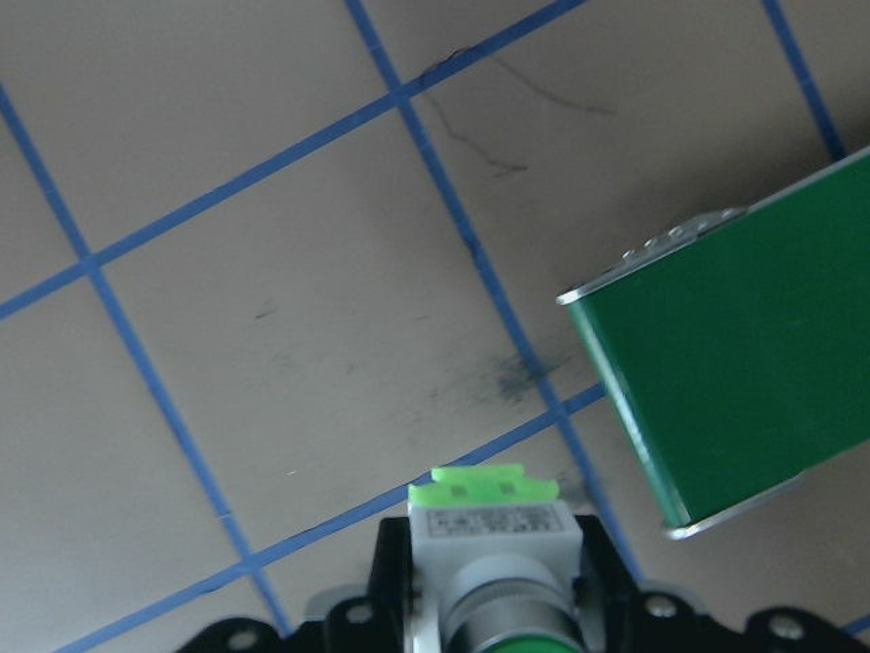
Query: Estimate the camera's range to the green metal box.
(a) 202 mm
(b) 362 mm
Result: (b) 362 mm
